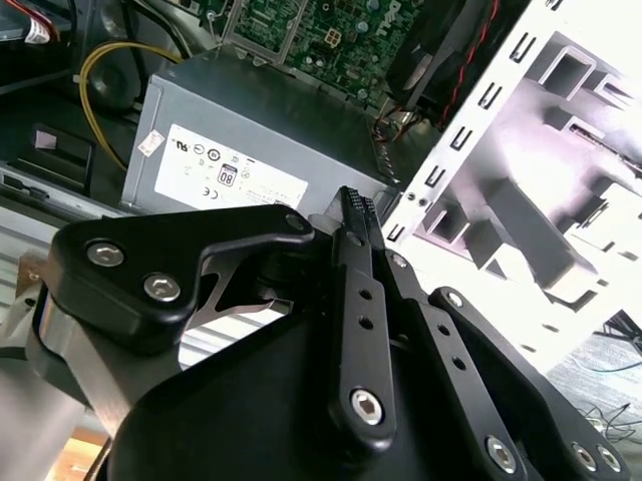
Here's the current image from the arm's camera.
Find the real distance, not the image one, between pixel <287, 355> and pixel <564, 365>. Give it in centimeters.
~205.7 cm
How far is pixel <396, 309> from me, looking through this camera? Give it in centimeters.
~10.6 cm
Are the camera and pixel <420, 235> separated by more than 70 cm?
nope
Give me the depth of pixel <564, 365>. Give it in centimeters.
~173.7 cm
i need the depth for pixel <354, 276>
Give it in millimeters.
~99 mm
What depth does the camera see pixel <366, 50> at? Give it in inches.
~12.3 in
